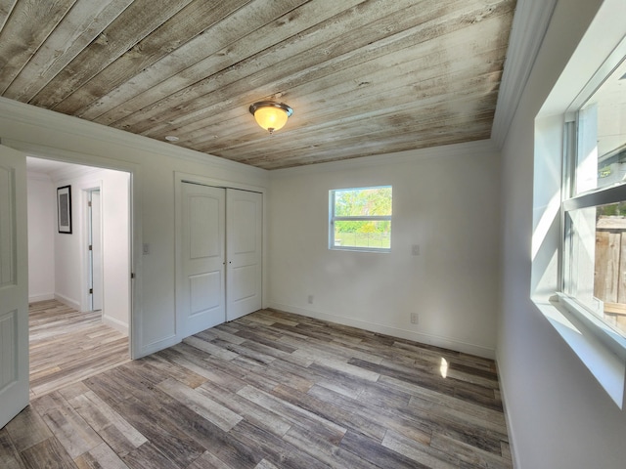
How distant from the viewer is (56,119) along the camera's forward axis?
216 centimetres

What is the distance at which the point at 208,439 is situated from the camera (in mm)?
1739

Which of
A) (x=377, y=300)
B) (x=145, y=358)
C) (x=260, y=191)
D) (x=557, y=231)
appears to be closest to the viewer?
(x=557, y=231)

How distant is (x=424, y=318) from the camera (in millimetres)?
3107

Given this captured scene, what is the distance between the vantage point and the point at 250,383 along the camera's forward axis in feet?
7.71

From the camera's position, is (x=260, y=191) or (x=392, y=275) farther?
(x=260, y=191)

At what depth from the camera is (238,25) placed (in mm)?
1218

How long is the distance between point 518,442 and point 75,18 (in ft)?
10.4

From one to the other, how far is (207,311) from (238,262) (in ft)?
2.67

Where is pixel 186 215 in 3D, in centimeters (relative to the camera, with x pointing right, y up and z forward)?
(-160, 24, 325)

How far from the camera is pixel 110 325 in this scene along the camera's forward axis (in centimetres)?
367

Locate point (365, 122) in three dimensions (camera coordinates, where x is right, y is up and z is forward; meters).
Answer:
(0.47, 1.00, 2.29)

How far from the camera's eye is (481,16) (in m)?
1.14

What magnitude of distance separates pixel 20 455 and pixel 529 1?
11.6ft

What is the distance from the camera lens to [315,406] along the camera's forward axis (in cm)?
205

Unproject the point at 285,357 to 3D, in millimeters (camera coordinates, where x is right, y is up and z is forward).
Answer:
(-304, -1340, 2812)

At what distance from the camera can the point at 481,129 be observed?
7.96ft

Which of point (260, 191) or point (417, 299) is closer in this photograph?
point (417, 299)

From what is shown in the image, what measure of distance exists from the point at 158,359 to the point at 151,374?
312mm

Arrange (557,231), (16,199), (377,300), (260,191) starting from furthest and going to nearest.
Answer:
(260,191), (377,300), (16,199), (557,231)

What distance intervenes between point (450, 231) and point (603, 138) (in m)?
2.15

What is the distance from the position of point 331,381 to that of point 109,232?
353 centimetres

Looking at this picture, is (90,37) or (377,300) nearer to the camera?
(90,37)
